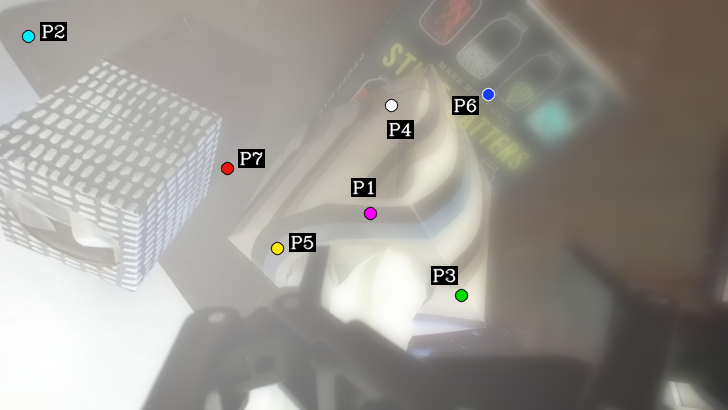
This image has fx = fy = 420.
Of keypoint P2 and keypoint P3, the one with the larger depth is keypoint P2.
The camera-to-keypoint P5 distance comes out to 23.6 centimeters.
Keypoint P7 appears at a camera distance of 42.9 centimeters.
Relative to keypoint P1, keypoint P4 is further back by 4.8 centimeters.
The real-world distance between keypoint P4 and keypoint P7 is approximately 24.2 centimeters.
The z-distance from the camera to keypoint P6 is 27.7 centimeters.
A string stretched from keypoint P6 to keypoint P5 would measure 16.9 centimeters.
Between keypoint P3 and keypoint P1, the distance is 7.0 centimeters.
